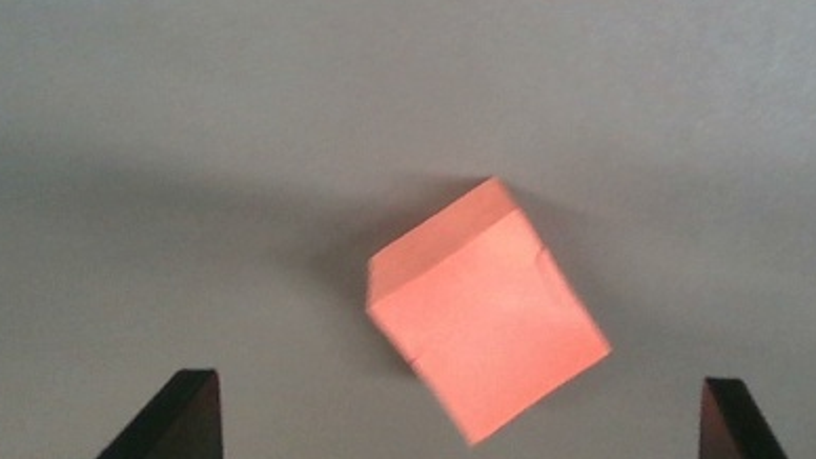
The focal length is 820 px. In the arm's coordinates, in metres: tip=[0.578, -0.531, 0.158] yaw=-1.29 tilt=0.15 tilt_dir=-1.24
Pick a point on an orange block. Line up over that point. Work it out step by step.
Orange block: at (486, 308)
Where the gripper would land: (433, 280)
Error right in the picture ≈ 0.017 m
Error up in the picture ≈ -0.011 m
Picture right, in the arm's axes = (cos(yaw), sin(yaw)) = (cos(-1.29), sin(-1.29)) = (0.277, -0.961)
Picture up, in the arm's axes = (-sin(yaw), cos(yaw)) = (0.961, 0.277)
Move = error right × picture right + error up × picture up = 0.017 × (0.277, -0.961) + (-0.011) × (0.961, 0.277) = (-0.006, -0.019) m
Target = tip + move = (0.578, -0.531) + (-0.006, -0.019) = (0.572, -0.550) m
Distance to move = √((-0.006)² + (-0.019)²) = 0.01992 m
Already lined up (within 0.02 m)? 0.01992 < 0.02, so yes
